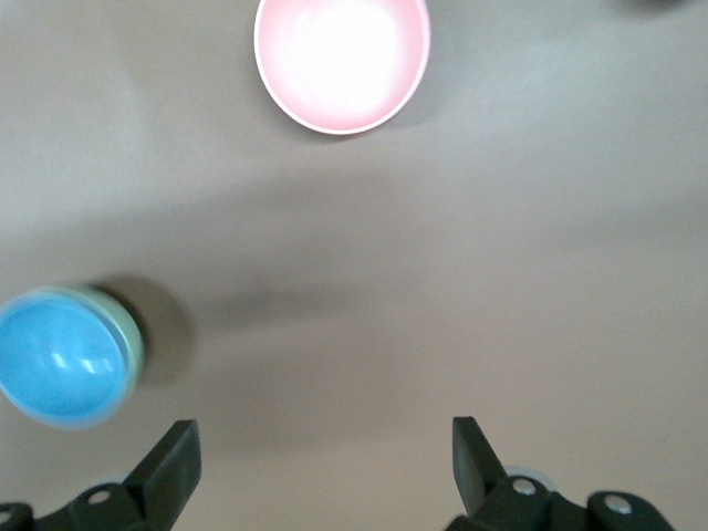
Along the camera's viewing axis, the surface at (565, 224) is forty centimetres out.
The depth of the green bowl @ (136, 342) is forty-five centimetres.
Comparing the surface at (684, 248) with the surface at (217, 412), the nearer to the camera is the surface at (684, 248).
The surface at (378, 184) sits forty centimetres from the camera.
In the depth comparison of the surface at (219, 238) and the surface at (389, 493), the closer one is the surface at (219, 238).
